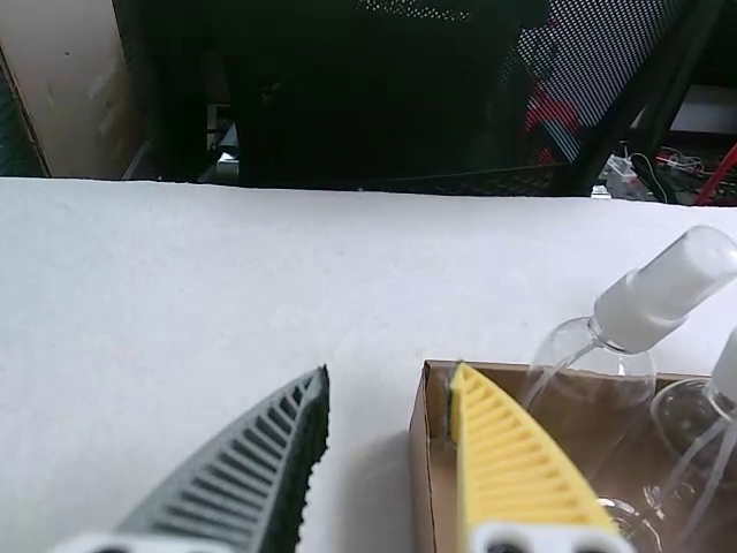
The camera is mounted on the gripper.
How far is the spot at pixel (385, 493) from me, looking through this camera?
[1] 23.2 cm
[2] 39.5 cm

[1]

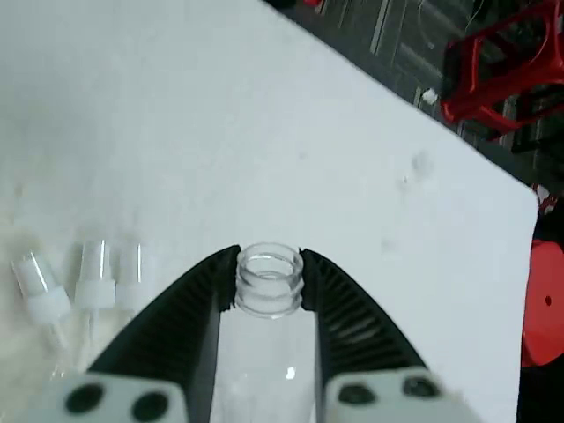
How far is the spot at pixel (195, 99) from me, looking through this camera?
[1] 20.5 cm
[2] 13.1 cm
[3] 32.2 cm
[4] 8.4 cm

[3]

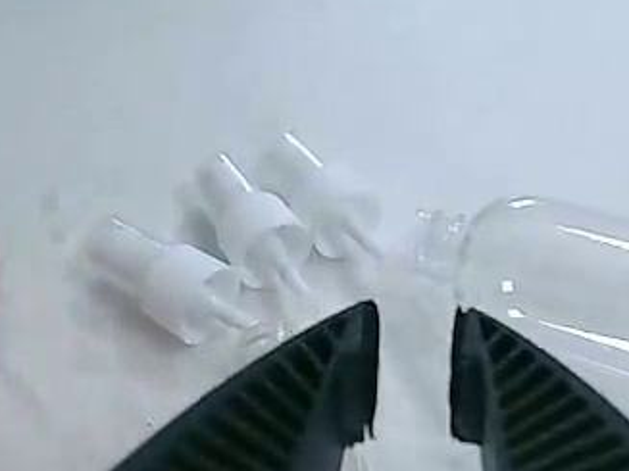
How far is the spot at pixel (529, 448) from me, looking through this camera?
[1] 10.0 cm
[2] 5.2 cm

[1]

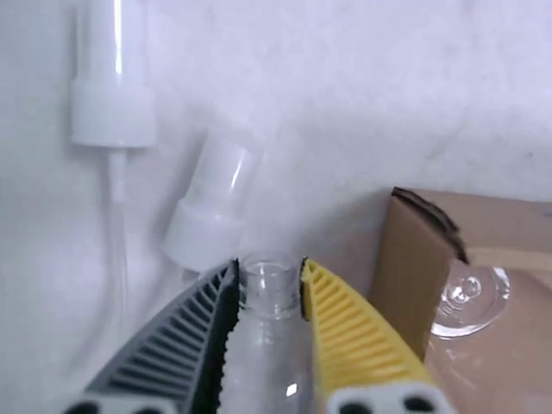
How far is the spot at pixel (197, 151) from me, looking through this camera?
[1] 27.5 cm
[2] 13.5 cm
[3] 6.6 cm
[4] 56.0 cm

[2]

